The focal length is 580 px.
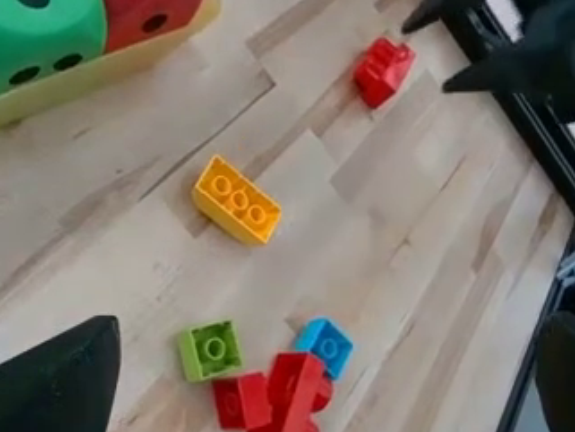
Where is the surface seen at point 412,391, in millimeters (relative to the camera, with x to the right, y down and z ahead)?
(102, 144, 473)

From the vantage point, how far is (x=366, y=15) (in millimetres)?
582

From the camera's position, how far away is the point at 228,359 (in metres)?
0.36

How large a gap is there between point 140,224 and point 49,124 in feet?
0.27

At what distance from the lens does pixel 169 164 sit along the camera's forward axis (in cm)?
39.6

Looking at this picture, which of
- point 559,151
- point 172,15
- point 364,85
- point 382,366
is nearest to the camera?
point 172,15

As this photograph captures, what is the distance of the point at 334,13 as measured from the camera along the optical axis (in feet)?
1.81

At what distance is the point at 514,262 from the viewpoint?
2.025ft

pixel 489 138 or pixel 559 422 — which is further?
pixel 489 138

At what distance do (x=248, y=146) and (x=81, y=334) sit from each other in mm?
355

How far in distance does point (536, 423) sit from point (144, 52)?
48.0 cm

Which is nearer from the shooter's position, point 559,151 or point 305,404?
point 305,404

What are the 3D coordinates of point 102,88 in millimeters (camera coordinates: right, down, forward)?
(-122, -84, 383)

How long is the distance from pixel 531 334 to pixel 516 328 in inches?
0.98

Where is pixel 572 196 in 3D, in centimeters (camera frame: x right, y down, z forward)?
(34.7, -2.4, 71.5)

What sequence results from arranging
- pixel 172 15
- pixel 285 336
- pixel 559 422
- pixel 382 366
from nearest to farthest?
pixel 559 422 < pixel 172 15 < pixel 285 336 < pixel 382 366

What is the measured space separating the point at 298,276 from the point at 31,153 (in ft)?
0.67

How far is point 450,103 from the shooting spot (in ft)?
2.06

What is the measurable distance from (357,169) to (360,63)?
0.366 feet

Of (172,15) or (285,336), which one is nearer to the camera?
(172,15)

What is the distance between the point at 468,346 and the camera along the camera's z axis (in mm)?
532

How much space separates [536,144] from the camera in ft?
2.29

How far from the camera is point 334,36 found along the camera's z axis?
0.54 meters
